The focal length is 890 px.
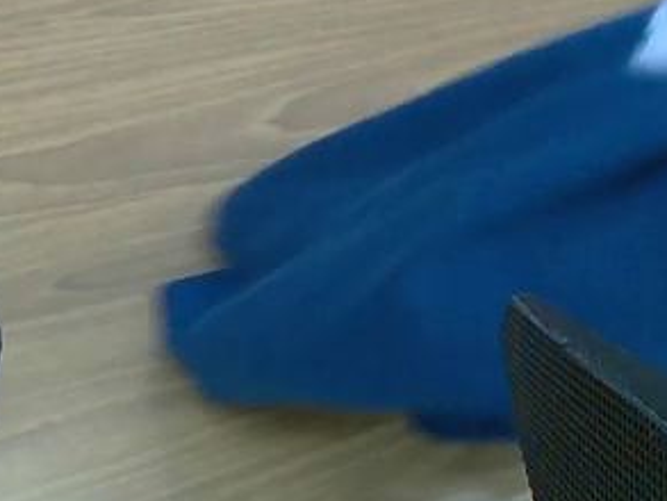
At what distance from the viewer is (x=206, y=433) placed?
432 millimetres

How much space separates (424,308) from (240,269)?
0.449 feet

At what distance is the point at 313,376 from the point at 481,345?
7.3cm

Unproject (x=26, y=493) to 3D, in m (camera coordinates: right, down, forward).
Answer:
(-0.139, 0.109, 0.399)

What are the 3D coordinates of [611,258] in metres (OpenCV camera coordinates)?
(0.086, 0.002, 0.282)

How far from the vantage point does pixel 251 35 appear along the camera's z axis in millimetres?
540

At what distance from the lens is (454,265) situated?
11.73 inches

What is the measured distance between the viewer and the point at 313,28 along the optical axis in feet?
1.818

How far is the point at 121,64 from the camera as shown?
1.664ft

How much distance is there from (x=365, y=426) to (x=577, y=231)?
0.204 m

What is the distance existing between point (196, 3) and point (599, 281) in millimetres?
345

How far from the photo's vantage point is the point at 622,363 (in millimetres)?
114

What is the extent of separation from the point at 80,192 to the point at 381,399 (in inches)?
8.52

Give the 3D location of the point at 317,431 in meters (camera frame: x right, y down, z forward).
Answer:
(-0.008, 0.089, 0.447)

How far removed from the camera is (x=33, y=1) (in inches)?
20.09

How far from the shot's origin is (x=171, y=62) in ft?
1.695

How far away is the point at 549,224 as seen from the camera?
0.285m
